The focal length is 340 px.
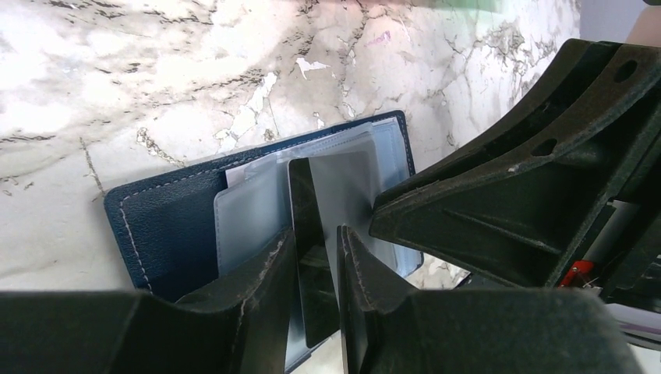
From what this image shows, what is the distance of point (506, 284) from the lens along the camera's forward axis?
0.148 metres

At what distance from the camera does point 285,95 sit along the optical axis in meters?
0.149

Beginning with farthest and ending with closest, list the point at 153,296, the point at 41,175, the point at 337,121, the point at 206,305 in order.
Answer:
the point at 337,121 > the point at 41,175 > the point at 206,305 > the point at 153,296

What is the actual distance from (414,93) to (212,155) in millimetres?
145

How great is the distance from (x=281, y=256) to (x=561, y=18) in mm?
564

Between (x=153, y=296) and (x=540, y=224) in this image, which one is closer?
(x=153, y=296)

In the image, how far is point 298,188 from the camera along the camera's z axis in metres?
0.151

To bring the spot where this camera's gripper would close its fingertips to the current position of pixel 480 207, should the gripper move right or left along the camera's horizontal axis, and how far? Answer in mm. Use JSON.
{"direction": "right", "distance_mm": 70}

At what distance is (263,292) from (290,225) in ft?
0.242

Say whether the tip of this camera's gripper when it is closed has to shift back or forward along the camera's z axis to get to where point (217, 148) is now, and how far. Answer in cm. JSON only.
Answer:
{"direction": "back", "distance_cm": 2.0}

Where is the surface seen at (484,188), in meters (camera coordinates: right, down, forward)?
(0.062, -0.001, 0.139)

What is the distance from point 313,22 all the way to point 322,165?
0.221 feet

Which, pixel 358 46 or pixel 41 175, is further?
pixel 358 46

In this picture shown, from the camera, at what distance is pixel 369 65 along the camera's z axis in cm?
18.8

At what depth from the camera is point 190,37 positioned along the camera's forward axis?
0.119 m

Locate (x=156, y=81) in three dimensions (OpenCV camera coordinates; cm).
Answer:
(-5.9, -3.7, 11.2)

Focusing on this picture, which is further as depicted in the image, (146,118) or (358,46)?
(358,46)

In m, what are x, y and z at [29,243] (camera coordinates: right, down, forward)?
(-0.084, 0.014, 0.092)

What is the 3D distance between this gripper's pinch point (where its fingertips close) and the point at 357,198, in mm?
37

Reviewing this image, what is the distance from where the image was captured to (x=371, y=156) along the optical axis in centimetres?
18.5

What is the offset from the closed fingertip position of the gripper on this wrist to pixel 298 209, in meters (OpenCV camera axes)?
(-0.009, -0.010, 0.001)

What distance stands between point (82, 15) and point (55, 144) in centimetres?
3.8

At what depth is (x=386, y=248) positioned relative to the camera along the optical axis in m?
0.197

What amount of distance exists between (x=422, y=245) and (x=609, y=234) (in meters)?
0.072

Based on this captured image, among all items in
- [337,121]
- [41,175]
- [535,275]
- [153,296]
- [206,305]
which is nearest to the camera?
[153,296]

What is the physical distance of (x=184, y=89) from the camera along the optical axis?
0.119 meters

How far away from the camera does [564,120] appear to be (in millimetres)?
124
